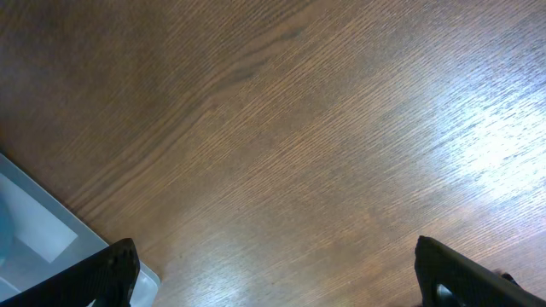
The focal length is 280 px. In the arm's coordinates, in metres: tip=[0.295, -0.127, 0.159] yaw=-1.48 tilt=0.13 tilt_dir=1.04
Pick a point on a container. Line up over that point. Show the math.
Container: at (38, 230)
Going straight down, the gripper lands at: (291, 127)
Gap right in the image ≈ -0.298 m
Gap up in the image ≈ -0.137 m
Image right, in the arm's axes = (cos(yaw), sin(yaw)) = (cos(-1.48), sin(-1.48)) = (0.091, -0.996)
Image up, in the arm's axes = (-sin(yaw), cos(yaw)) = (0.996, 0.091)
Move = gap right * image right + gap up * image up = -0.298 * (0.091, -0.996) + (-0.137) * (0.996, 0.091) = (-0.164, 0.284) m
Target = tip + move = (0.295, -0.127) + (-0.164, 0.284) = (0.131, 0.157) m
Length of the move = sqrt((-0.164)^2 + 0.284^2) = 0.328 m
Already lined up (within 0.02 m)? 0.328 >= 0.02, so no
